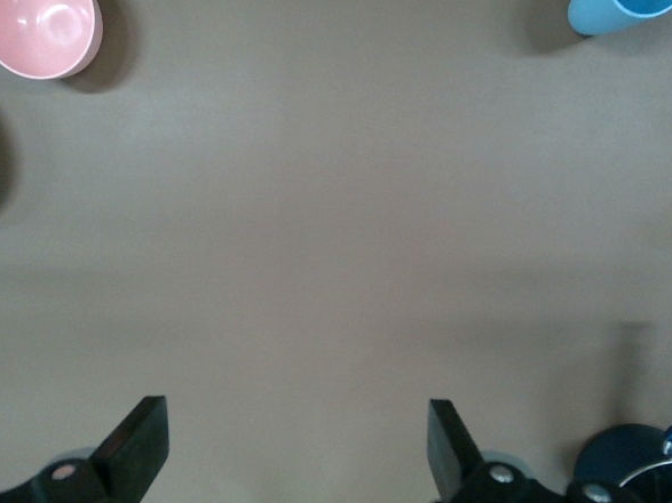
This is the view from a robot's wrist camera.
Question: what is distance between point (24, 206) and point (189, 127)
In cm, please. Round it.
Answer: 25

Question: what is distance between point (587, 177) and point (574, 10)
In cm, please. Round it.
Answer: 19

Question: what is distance between point (572, 213) and point (529, 22)
In cm, please. Round it.
Answer: 24

Question: What's the range from the camera to point (572, 213) (cm)? Round it.
Answer: 56

Question: How far away does point (24, 206) sit from the point where this was shot (cm)? Round it.
Answer: 57

Question: How much distance separates the camera from point (189, 127) (cm)? Round it.
Answer: 55

Question: What's the camera depth reading for point (574, 10) (cm)? Round it.
Answer: 49

Question: Work out how far point (529, 22) is from the camera's viewpoint. In cm, please. Round it.
Answer: 52

